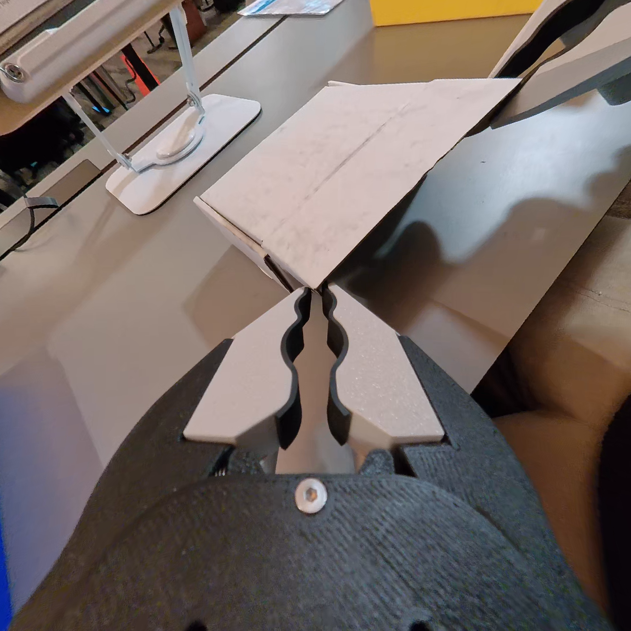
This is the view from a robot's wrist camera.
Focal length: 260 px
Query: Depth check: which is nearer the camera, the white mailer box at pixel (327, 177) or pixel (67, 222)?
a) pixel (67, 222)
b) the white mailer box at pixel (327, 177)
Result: b
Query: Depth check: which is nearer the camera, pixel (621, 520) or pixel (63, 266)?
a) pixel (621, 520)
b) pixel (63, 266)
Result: a
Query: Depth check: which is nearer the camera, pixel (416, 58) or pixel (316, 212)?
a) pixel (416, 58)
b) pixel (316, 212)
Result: b
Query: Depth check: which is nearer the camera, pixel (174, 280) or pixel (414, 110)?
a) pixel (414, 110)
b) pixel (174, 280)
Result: a
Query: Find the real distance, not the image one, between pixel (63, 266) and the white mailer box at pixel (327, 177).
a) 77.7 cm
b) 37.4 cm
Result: b
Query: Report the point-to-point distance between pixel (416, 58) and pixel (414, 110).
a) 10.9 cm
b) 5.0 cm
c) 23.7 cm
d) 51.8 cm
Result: c
